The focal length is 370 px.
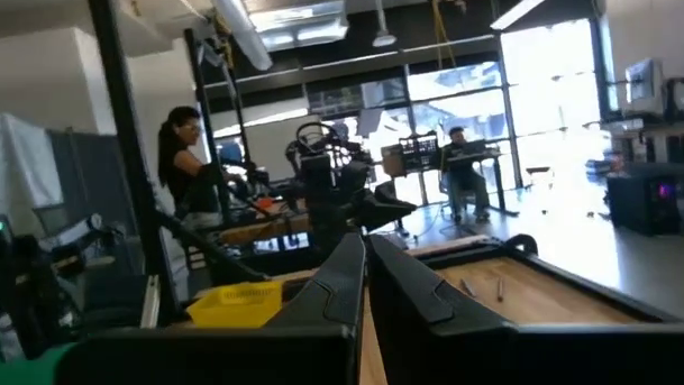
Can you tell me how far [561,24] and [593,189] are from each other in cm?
180.7

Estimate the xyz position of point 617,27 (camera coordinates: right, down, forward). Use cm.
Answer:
(246.9, -148.0, 329.1)

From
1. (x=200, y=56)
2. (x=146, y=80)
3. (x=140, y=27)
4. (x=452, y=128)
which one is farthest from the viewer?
(x=452, y=128)

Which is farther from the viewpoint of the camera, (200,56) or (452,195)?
(452,195)

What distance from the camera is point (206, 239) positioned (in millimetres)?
773

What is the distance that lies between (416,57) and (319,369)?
4.674 m

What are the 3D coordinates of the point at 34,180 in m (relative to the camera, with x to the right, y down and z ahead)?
(-2.322, -0.093, 2.715)

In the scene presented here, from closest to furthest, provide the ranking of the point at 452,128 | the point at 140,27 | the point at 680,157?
the point at 680,157
the point at 140,27
the point at 452,128

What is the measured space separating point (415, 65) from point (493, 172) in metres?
1.540

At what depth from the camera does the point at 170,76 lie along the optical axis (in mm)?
3748

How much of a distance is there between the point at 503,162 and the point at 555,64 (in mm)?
1170

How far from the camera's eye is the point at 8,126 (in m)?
2.615

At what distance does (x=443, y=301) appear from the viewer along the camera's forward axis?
2.65 inches

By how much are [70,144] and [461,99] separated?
3934 millimetres

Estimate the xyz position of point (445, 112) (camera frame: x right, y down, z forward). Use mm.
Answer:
(1201, -926, 4280)

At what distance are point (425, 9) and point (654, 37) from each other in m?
2.248

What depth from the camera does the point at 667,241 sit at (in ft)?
8.748

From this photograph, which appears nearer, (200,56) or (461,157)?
(200,56)

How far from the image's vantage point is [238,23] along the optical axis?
3.528m

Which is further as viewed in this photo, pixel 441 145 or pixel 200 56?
pixel 441 145

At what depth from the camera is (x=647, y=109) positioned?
3.061m

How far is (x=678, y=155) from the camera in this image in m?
2.774

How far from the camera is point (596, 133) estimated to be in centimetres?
370.2
